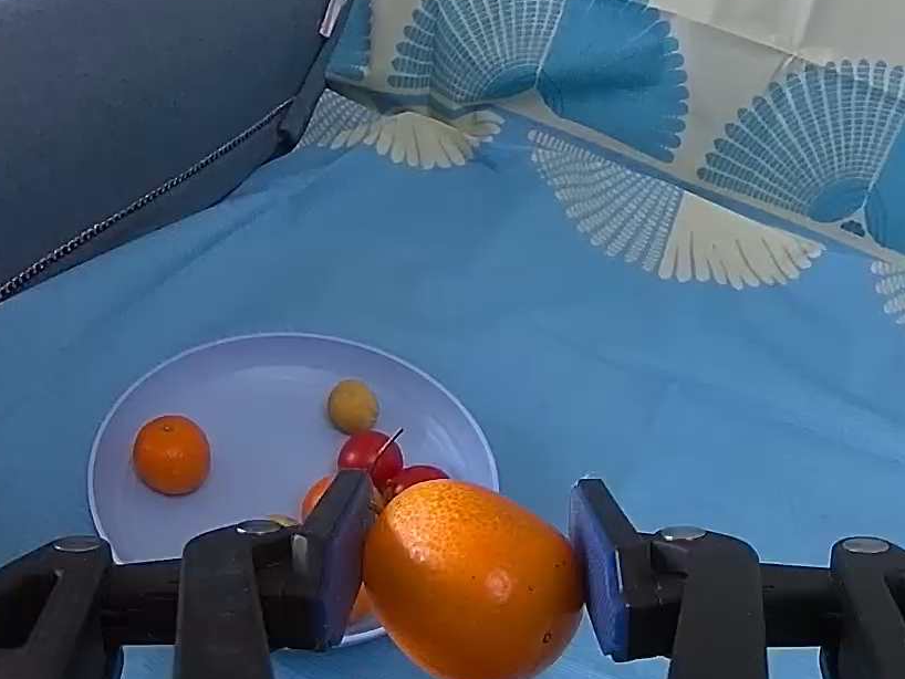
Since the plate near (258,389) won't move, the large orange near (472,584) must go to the left in the image to meet it.
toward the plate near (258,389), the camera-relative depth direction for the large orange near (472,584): farther
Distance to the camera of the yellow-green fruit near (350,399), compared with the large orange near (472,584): farther.
